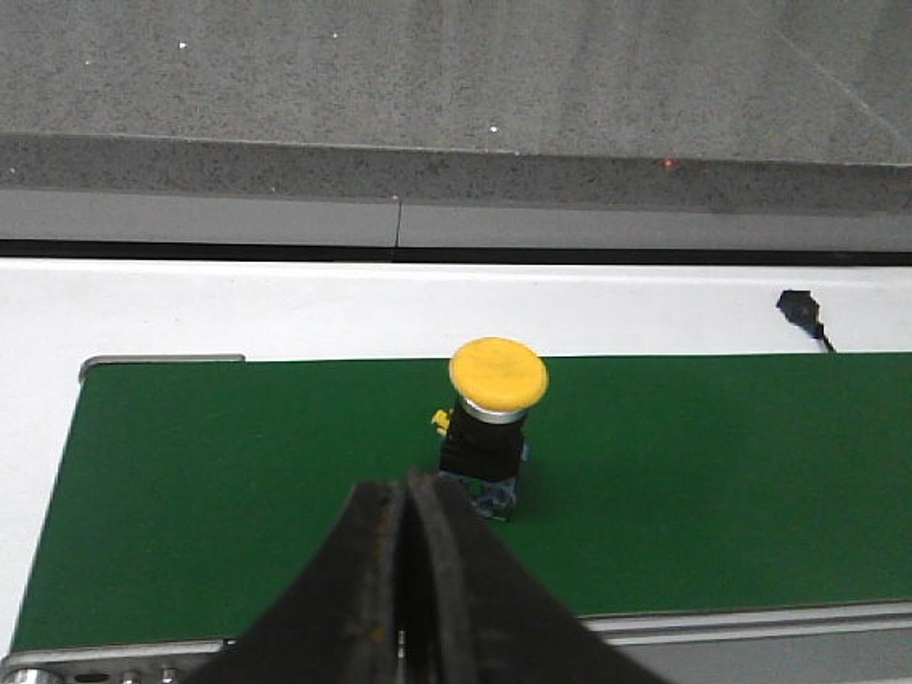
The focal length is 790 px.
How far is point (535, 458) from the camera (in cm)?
36.9
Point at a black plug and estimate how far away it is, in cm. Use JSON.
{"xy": [795, 304], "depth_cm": 58.2}
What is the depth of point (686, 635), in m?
0.319
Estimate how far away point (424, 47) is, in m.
0.655
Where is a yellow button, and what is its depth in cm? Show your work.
Position in the image: (496, 373)
Opposite edges: (450, 374), (546, 374)
Apparent span = 546 - 450 = 96 px
Physical span ≈ 3.7 cm
Depth = focal length · physical span / apparent span = 790 · 3.7 / 96 = 30.4 cm
